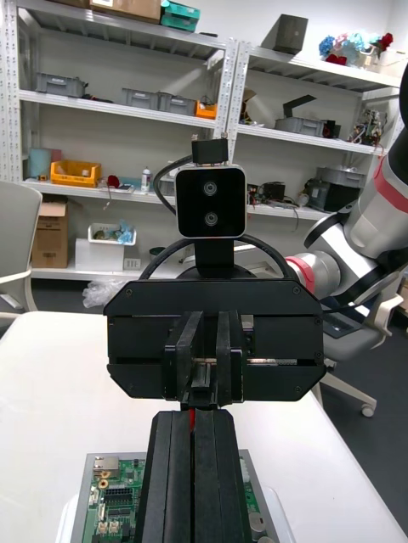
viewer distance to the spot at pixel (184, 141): 2.68m
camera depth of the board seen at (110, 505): 0.32m
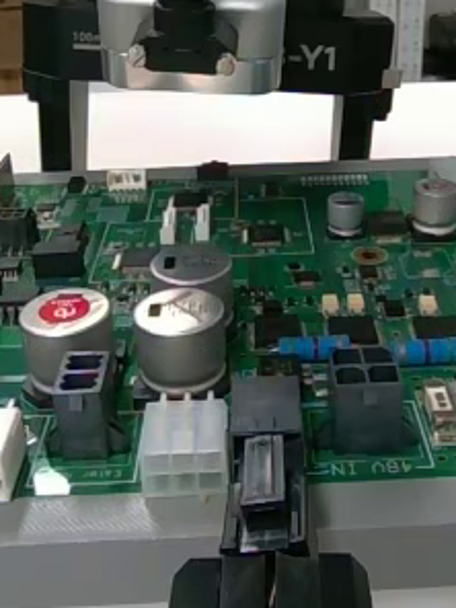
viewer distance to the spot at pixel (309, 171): 0.26m
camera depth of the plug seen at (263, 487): 0.12m
